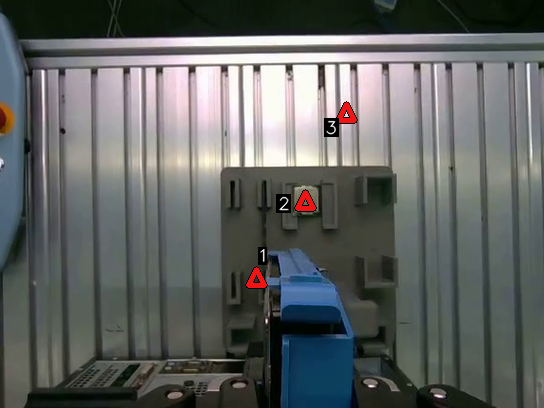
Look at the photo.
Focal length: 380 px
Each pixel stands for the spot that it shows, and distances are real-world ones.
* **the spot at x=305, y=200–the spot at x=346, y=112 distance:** 123 millimetres
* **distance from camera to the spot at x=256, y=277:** 445 millimetres
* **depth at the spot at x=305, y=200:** 442 millimetres
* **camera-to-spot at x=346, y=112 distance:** 464 millimetres
